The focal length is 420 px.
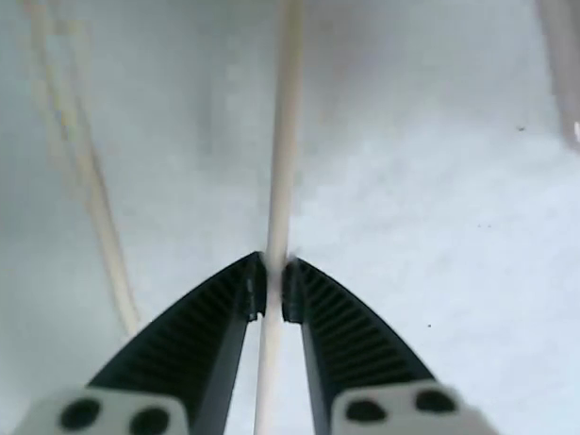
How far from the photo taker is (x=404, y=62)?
0.119 m

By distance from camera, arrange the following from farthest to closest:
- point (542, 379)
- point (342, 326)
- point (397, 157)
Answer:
point (542, 379), point (397, 157), point (342, 326)

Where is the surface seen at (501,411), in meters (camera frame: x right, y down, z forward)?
(0.092, 0.084, 0.184)

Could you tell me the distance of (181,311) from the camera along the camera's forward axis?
106mm

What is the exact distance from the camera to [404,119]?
12.6 centimetres

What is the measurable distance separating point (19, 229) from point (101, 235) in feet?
0.090

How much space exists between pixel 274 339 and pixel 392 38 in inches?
4.37

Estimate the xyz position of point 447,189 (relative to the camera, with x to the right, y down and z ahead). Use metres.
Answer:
(0.051, -0.009, 0.137)

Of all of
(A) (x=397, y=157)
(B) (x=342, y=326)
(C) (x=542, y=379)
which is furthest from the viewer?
(C) (x=542, y=379)

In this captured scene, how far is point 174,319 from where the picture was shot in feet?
0.338

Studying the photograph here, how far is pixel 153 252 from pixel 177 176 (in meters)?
0.031

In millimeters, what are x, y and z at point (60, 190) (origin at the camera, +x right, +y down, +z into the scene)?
(-74, -9, 140)

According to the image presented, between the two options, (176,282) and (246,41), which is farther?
(176,282)

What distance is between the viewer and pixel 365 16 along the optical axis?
4.47 inches

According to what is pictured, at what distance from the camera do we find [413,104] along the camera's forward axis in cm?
12.4

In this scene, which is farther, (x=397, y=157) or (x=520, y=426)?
(x=520, y=426)

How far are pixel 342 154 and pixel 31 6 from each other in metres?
0.095

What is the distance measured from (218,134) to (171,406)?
0.262ft

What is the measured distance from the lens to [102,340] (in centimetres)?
16.9

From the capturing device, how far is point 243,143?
13.1cm

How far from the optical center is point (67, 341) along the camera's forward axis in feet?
0.557

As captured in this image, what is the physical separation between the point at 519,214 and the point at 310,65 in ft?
0.277

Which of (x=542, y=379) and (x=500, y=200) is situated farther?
(x=542, y=379)
